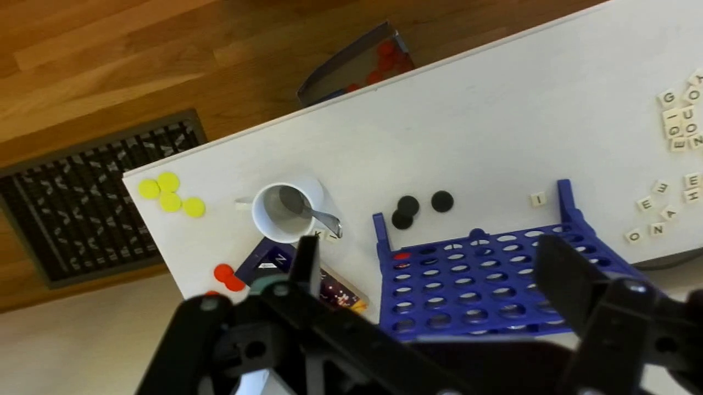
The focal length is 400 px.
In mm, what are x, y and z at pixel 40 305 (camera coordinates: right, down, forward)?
(-1159, 392, 1492)

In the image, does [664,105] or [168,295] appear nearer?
[664,105]

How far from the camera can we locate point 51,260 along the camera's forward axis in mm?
1517

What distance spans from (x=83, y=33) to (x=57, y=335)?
909 mm

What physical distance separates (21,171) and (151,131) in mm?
535

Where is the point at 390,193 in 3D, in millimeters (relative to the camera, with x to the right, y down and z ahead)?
(53, -10, 595)

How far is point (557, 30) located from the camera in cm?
50.5

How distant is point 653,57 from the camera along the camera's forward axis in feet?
1.647

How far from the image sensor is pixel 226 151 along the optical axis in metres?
0.603

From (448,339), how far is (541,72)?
0.365 m

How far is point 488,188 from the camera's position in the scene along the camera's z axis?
1.892 ft

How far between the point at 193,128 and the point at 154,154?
0.177 m

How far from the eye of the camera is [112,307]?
124.4 cm

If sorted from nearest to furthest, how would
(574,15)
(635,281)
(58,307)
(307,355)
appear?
(307,355) < (635,281) < (574,15) < (58,307)

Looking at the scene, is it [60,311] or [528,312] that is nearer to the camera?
[528,312]

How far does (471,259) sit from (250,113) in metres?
0.949

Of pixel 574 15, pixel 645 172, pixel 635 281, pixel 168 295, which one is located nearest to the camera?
pixel 635 281

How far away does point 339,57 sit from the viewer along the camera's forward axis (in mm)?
1001

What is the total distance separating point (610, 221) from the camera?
0.573 meters

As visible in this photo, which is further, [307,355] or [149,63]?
[149,63]

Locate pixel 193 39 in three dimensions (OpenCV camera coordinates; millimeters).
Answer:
(-479, -480, 1201)

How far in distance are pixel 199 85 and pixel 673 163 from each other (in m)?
1.185

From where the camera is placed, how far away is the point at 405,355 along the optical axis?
0.082m
